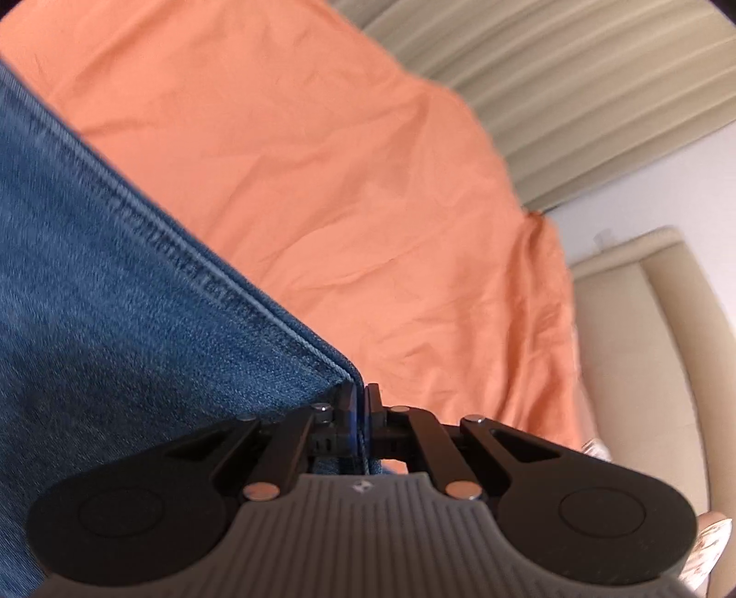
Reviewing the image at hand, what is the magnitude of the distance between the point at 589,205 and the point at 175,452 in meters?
1.71

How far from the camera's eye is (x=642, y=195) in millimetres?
1076

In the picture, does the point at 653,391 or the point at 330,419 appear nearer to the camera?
the point at 330,419

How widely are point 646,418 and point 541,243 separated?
0.71m

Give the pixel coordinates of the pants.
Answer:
(115,299)

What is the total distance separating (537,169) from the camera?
122.3 centimetres

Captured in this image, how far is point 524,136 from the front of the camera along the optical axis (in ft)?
3.64

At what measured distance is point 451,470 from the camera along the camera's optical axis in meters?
0.06

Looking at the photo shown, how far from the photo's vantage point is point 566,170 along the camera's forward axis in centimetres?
119.0

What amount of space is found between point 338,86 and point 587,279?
1.12 meters

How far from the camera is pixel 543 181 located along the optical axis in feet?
4.16

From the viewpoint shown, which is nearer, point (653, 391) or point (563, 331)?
point (563, 331)

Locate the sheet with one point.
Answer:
(368, 161)

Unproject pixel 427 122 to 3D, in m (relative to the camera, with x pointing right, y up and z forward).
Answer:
(0.069, 0.205, 0.324)

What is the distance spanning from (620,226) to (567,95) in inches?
23.26

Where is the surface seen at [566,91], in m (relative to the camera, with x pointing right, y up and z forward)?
(0.749, 0.816, 0.903)

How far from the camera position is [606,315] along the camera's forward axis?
2.954ft

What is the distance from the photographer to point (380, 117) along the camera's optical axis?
27.4cm

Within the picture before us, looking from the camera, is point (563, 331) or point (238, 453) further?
point (563, 331)
